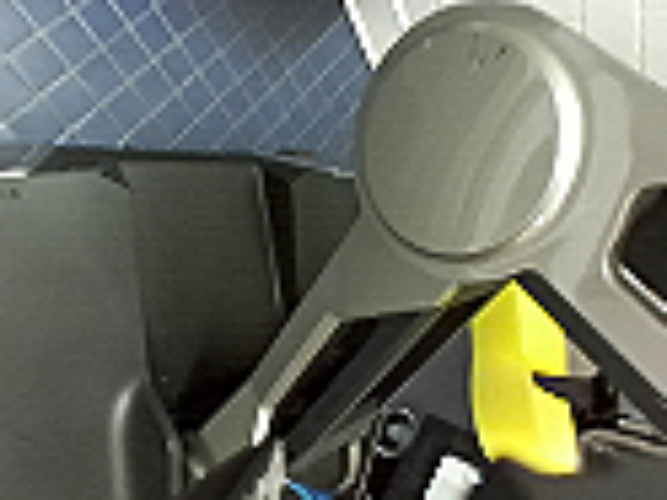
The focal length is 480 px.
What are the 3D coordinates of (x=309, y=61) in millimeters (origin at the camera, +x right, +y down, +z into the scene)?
(-44, -346, 897)

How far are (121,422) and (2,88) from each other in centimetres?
42.5

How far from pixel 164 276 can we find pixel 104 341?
97 mm

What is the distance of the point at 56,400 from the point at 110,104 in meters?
0.43

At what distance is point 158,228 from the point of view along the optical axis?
1.631 feet

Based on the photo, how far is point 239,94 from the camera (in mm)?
800

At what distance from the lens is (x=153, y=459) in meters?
0.42

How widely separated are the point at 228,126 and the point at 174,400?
47.1cm

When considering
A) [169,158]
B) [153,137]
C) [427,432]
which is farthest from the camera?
[427,432]

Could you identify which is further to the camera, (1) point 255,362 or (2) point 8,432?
(1) point 255,362

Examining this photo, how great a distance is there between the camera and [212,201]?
0.54 meters

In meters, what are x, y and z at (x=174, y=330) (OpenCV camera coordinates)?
(-0.161, 0.082, 0.488)

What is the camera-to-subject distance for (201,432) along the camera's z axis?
417mm

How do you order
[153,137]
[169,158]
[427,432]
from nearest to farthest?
[169,158]
[153,137]
[427,432]

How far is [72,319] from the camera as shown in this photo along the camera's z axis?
395 millimetres

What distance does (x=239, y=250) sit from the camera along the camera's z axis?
553 mm

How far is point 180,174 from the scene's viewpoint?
1.713 feet

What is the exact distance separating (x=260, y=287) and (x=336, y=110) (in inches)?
20.42

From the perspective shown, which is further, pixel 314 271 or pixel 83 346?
pixel 314 271

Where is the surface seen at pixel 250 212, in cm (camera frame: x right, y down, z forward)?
(-9.7, -4.4, 56.7)

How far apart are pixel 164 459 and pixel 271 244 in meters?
0.26

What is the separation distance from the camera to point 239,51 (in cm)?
79.1

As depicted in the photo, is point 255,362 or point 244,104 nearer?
point 255,362
